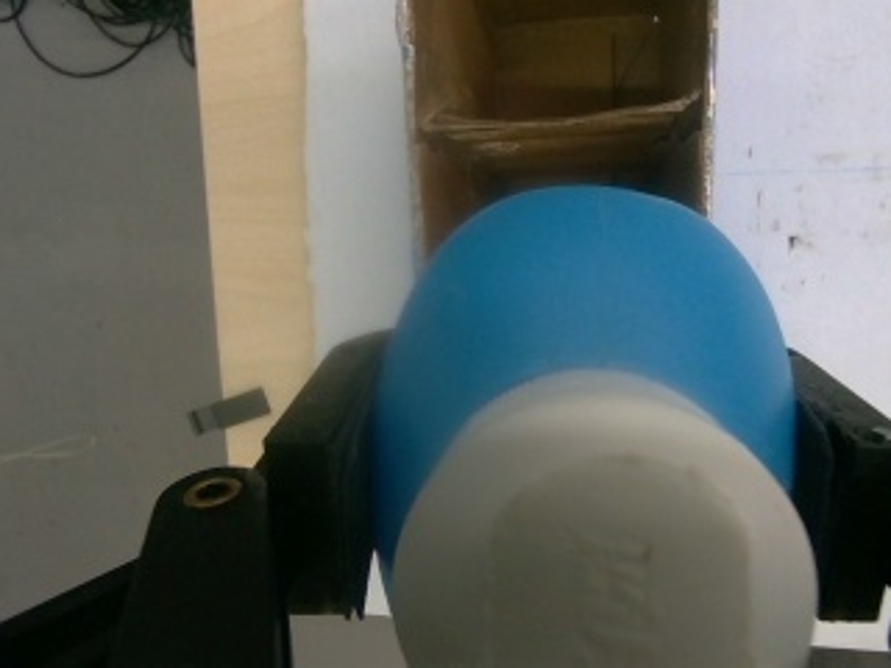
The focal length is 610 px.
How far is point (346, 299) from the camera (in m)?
0.40
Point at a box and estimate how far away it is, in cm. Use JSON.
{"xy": [558, 84], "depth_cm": 35.1}
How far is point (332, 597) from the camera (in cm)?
7.6
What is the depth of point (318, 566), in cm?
7.6
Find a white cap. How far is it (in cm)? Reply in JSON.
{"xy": [605, 549], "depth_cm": 5.6}
